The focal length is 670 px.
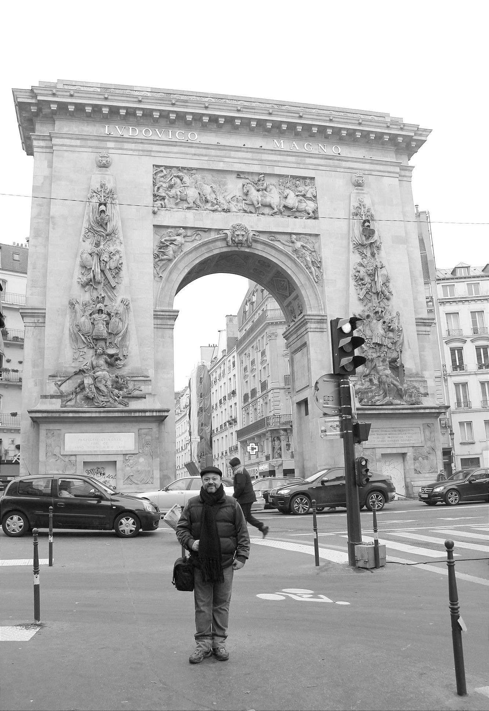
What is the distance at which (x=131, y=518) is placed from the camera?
16625 millimetres

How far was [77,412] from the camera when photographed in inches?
1044

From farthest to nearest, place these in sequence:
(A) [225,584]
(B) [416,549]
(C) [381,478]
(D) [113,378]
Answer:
(D) [113,378] → (C) [381,478] → (B) [416,549] → (A) [225,584]

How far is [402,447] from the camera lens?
30.5 m

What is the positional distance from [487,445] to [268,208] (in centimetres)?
2972

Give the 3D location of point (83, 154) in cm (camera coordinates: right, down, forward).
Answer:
(-723, -901, 2995)

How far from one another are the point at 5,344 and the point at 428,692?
4742cm

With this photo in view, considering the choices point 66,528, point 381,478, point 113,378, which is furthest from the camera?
point 113,378

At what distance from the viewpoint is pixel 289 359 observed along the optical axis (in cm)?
3544

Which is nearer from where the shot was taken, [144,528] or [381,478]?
[144,528]

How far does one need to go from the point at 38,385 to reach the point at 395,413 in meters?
15.7

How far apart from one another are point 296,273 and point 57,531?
18105 mm

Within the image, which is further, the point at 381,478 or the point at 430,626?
the point at 381,478

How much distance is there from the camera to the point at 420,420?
3092 cm

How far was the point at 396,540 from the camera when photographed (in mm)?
14633

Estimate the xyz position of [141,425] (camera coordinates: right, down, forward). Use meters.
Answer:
(-4.24, 2.86, 27.47)

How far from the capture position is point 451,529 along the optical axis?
641 inches

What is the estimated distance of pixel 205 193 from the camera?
3108 centimetres

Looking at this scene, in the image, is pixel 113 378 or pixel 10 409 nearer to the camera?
pixel 113 378

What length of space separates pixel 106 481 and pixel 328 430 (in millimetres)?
16525

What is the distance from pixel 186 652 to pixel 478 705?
2.67 m

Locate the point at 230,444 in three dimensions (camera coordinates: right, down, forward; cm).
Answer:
(-150, 981, 7394)

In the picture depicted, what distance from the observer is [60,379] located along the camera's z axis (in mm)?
27172
